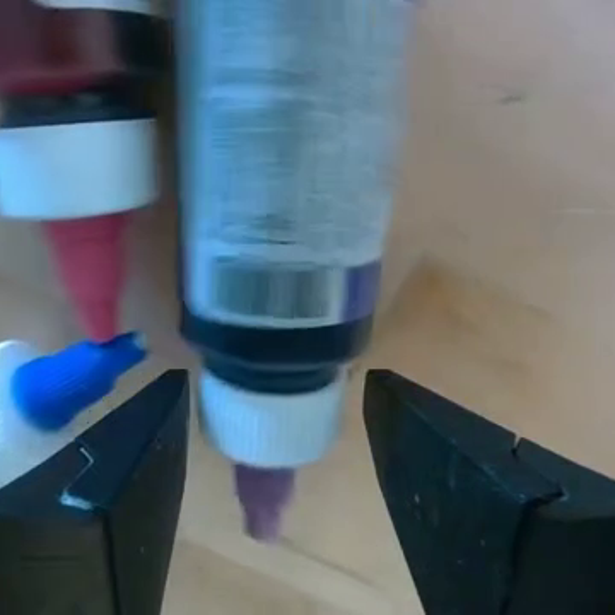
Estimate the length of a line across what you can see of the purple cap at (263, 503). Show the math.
Actual size ≈ 1.0 cm
Edge pixels: (239, 501), (287, 506)
Size in pixels = √((287 - 239)² + (506 - 501)²) = 48 px
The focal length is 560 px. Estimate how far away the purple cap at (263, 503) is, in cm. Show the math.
Depth = focal length · actual size / size in pixels = 560 · 1.0 / 48 = 11.7 cm
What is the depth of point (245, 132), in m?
0.078
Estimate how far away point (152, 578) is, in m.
0.076
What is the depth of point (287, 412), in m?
0.094
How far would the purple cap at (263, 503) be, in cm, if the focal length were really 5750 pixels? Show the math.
Depth = focal length · actual size / size in pixels = 5750 · 1.0 / 48 = 119.8 cm
